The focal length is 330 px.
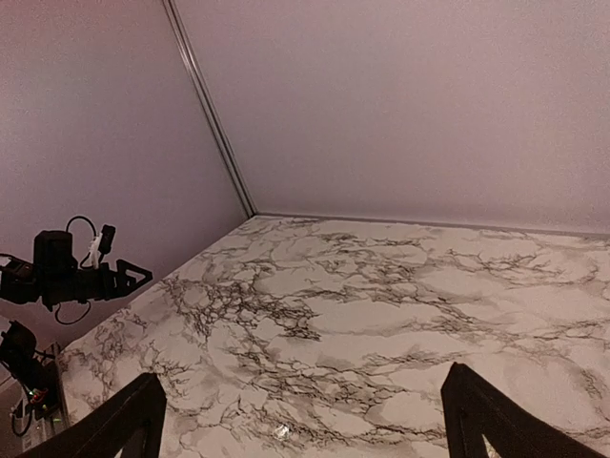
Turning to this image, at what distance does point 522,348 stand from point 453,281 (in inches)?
6.32

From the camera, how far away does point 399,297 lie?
45.6cm

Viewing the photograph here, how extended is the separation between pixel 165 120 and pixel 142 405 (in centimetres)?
95.2

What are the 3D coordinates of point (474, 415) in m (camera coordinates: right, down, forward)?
(0.050, 0.054, 0.074)

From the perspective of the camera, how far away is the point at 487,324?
1.128 feet

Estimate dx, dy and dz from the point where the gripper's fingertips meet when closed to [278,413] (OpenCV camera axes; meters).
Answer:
(-0.024, 0.166, 0.248)

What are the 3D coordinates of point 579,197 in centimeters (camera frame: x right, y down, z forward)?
(45.5, -4.8, 39.3)

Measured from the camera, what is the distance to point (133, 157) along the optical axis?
2.719ft

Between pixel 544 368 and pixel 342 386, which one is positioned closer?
pixel 544 368

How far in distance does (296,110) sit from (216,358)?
0.567m

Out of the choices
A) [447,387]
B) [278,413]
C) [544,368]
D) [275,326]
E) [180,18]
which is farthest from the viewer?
[180,18]

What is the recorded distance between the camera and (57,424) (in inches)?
15.61

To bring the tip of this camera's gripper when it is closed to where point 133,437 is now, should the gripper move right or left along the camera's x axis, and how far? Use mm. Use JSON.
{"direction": "left", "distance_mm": 51}

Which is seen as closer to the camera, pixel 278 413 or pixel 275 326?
pixel 278 413

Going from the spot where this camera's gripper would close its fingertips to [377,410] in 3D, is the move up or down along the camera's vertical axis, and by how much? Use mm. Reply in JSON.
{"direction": "down", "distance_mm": 142}

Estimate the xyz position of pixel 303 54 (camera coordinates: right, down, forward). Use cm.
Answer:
(1.3, -37.5, 65.3)

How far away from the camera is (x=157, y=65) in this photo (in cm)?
84.9

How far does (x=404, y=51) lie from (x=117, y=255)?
0.839m

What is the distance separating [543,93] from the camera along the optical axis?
37.1 cm

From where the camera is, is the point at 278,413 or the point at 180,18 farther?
the point at 180,18

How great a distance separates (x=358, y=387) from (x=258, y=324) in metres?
0.219

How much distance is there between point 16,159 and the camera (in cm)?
60.1

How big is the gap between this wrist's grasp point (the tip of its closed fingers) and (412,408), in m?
0.265

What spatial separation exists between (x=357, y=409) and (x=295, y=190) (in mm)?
655

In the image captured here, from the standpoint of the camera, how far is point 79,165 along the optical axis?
723mm

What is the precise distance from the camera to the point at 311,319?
484 mm

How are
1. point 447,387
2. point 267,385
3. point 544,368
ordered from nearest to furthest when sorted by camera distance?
point 447,387 < point 544,368 < point 267,385
